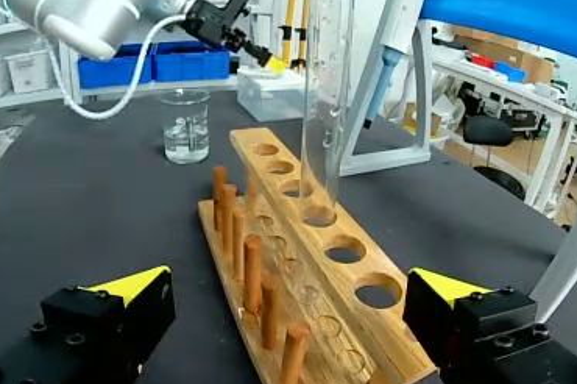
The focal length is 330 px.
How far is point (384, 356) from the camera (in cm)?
10.3
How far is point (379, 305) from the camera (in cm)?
22.4
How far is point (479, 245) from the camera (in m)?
0.29
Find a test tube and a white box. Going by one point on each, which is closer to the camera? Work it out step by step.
Test tube: at (328, 53), depth ≈ 14.4 cm
White box: at (30, 72), depth ≈ 135.7 cm
Depths: 14.4 < 135.7
Answer: test tube
